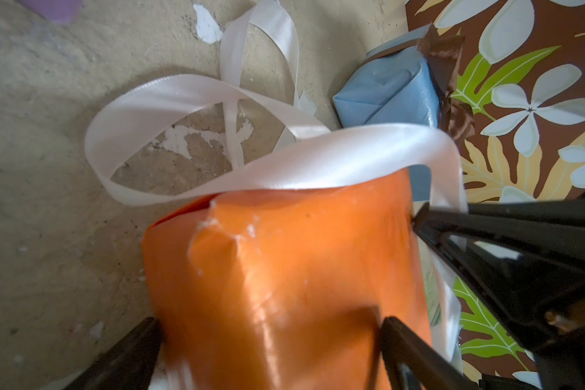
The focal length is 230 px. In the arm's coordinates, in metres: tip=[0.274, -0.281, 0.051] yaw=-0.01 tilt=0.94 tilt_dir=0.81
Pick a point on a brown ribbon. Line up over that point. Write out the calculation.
Brown ribbon: pixel (441, 50)
Where the gripper would land: (273, 331)
Offset right in the picture ≈ 0.141 m
Offset up in the picture ≈ 0.177 m
Picture right, in the arm's axes = (cos(yaw), sin(yaw)) = (cos(-0.01), sin(-0.01)) = (1.000, -0.010)
Picture up, in the arm's axes = (-sin(yaw), cos(yaw)) = (0.010, 1.000)
Move = offset right · picture right + offset up · picture up = 0.141 · (1.000, -0.010) + 0.177 · (0.010, 1.000) = (0.143, 0.176) m
Target = tip + move = (0.274, -0.281) + (0.143, 0.176) = (0.417, -0.105) m
Distance to move = √(0.143² + 0.176²) = 0.227 m
Lined up before moving (within 0.02 m)? 0.227 ≥ 0.02, so no
